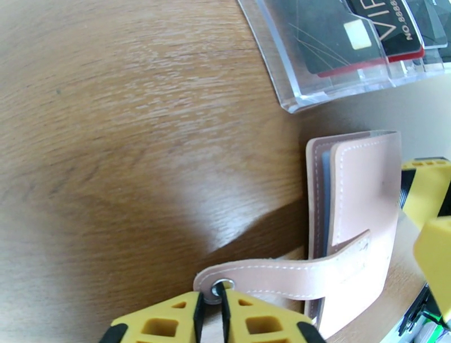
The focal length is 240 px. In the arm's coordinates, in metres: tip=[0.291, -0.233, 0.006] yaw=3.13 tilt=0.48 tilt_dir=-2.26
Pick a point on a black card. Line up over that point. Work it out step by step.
Black card: at (335, 39)
Going straight down, the gripper lands at: (221, 293)
Error right in the picture ≈ 0.035 m
Error up in the picture ≈ 0.100 m
Picture right, in the arm's axes = (cos(yaw), sin(yaw)) = (cos(3.13), sin(3.13)) = (-1.000, 0.012)
Picture up, in the arm's axes = (-sin(yaw), cos(yaw)) = (-0.012, -1.000)
Move = error right × picture right + error up × picture up = 0.035 × (-1.000, 0.012) + 0.100 × (-0.012, -1.000) = (-0.036, -0.100) m
New position = tip + move = (0.291, -0.233) + (-0.036, -0.100) = (0.255, -0.333) m
Distance to move = √((-0.036)² + (-0.100)²) = 0.106 m
Lined up before moving (within 0.02 m)? 0.106 ≥ 0.02, so no
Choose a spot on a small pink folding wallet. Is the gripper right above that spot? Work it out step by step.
Small pink folding wallet: at (354, 168)
Going straight down, the gripper lands at: (221, 293)
Error right in the picture ≈ 0.050 m
Error up in the picture ≈ 0.053 m
Picture right, in the arm's axes = (cos(yaw), sin(yaw)) = (cos(3.13), sin(3.13)) = (-1.000, 0.012)
Picture up, in the arm's axes = (-sin(yaw), cos(yaw)) = (-0.012, -1.000)
Move = error right × picture right + error up × picture up = 0.050 × (-1.000, 0.012) + 0.053 × (-0.012, -1.000) = (-0.051, -0.052) m
New position = tip + move = (0.291, -0.233) + (-0.051, -0.052) = (0.240, -0.285) m
Distance to move = √((-0.051)² + (-0.052)²) = 0.073 m
Lined up (within 0.02 m)? 0.073 ≥ 0.02, so no
